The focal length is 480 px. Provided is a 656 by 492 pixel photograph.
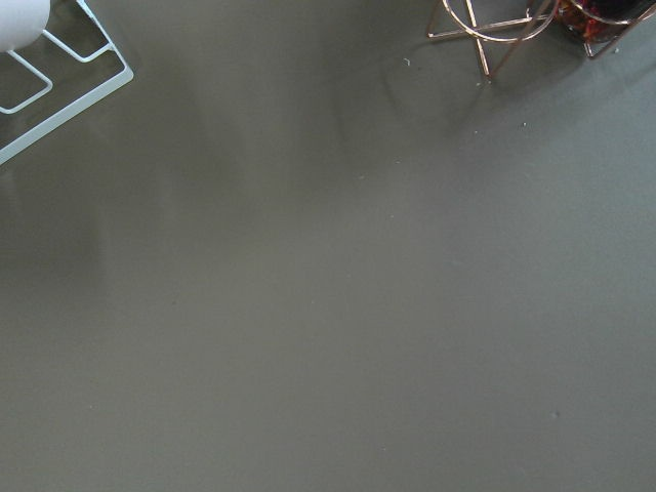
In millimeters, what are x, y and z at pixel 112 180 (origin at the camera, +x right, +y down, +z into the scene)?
(-171, -54, 377)

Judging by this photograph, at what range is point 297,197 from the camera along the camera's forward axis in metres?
0.38

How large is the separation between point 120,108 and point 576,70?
0.37m

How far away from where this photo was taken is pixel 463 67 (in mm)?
388

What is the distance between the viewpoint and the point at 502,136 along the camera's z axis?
1.256ft

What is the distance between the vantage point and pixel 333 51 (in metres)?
0.39

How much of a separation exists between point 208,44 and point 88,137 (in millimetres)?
122

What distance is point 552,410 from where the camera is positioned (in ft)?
1.19

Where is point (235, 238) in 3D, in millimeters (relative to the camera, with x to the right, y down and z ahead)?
(-73, -8, 373)

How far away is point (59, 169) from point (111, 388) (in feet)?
0.58

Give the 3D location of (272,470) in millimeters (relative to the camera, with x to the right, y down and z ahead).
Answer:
(-42, 166, 356)

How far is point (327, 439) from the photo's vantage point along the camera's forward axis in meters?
0.36

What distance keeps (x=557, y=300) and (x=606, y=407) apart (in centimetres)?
8.8

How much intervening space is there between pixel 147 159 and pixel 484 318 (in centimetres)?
29.3

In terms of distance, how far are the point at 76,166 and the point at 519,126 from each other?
0.35 meters

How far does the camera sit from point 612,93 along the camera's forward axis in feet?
1.27

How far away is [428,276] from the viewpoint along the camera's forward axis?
371mm

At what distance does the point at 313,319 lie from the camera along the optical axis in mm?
367

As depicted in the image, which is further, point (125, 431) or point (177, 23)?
point (177, 23)

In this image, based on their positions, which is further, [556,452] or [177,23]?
[177,23]

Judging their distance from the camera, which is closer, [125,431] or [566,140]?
[125,431]
